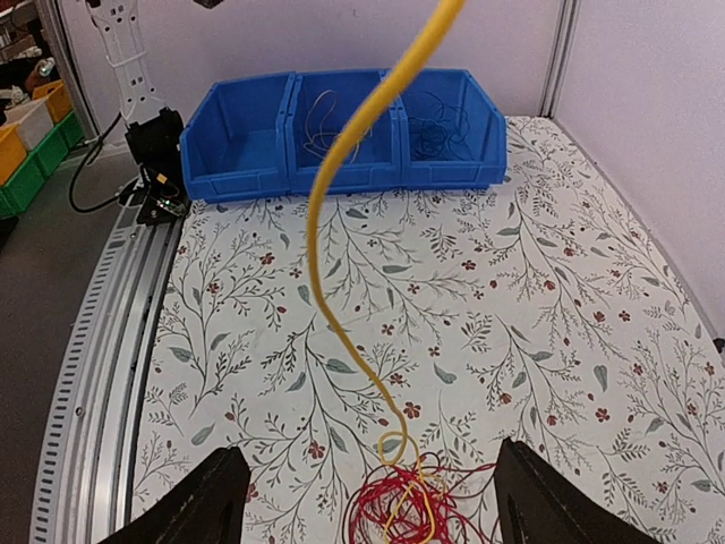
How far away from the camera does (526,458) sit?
0.080m

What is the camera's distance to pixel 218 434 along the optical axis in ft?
1.074

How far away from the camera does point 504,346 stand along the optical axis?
385 millimetres

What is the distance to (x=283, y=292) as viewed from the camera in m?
0.438

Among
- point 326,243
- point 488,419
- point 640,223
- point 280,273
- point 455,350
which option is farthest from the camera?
point 640,223

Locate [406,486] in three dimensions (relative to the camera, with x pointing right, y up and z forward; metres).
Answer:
(0.036, -0.187, 0.296)

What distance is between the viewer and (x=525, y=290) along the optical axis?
433 millimetres

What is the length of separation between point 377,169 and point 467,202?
141 millimetres

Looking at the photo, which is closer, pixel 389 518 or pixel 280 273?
pixel 389 518

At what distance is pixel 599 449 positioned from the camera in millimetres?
302

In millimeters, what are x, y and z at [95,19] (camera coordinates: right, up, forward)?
(-317, 294, 312)

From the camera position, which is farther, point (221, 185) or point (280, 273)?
point (221, 185)

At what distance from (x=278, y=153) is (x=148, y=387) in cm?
32.9

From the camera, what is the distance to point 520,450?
0.273ft

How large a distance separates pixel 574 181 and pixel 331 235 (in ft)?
1.383

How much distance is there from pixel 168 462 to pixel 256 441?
0.093m

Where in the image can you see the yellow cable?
(421, 34)

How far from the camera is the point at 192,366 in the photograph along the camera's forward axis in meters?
0.375
